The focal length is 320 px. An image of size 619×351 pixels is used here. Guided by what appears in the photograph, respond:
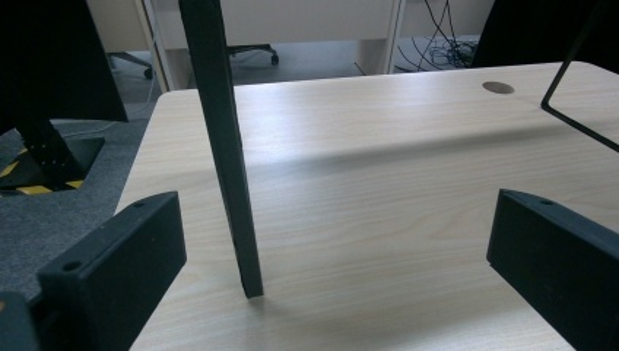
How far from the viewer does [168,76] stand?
152.7 cm

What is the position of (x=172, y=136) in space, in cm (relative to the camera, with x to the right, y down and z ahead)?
(-16.8, -4.8, 38.8)

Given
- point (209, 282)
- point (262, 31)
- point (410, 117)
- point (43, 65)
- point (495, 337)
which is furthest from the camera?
point (262, 31)

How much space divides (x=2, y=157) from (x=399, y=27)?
183.4 centimetres

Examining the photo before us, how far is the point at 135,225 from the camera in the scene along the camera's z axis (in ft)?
0.232

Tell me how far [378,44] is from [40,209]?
1.613 meters

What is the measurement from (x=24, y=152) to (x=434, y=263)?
1.730 m

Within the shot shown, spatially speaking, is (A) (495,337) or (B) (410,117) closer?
(A) (495,337)

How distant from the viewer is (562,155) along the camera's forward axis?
360mm

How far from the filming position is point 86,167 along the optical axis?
128.2 cm

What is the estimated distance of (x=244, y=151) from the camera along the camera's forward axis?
14.38 inches

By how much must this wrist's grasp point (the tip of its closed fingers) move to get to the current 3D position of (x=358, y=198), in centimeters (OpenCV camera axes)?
(3.7, 1.4, 19.1)

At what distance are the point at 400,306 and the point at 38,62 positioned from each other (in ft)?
4.848

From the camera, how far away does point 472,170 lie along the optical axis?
1.108 ft

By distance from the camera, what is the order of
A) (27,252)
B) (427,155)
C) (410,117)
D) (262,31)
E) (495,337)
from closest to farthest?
(495,337), (427,155), (410,117), (27,252), (262,31)

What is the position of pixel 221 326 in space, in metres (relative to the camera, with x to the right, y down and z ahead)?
(-0.058, 0.100, 0.208)

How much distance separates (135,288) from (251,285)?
0.153 meters

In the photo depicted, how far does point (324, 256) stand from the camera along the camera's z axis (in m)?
0.251

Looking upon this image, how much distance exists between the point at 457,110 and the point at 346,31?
1157mm

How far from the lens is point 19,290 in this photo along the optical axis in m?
0.882

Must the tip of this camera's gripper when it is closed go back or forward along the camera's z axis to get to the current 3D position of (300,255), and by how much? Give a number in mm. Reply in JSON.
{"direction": "forward", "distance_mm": 138}

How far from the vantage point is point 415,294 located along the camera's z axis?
0.739 feet

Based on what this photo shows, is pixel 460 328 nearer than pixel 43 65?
Yes

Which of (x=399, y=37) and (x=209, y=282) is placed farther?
(x=399, y=37)

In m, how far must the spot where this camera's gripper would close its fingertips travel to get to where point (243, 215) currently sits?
0.074

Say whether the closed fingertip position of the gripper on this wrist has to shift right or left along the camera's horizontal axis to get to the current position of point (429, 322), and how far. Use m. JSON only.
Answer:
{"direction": "right", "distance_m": 0.070}

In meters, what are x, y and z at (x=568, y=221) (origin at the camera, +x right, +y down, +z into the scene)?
(0.063, 0.011, 0.077)
